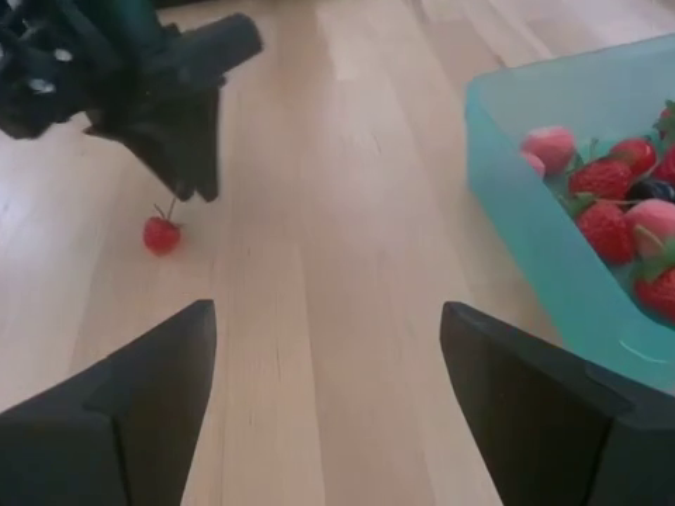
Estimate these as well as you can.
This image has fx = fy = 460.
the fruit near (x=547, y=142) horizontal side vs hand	Right.
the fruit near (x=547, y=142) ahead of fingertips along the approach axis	0.20 m.
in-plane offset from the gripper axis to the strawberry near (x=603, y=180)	Right 0.17 m, then up 0.00 m.
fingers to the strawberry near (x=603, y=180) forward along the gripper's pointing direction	0.16 m.
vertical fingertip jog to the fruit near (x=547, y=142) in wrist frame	Up 0.02 m.
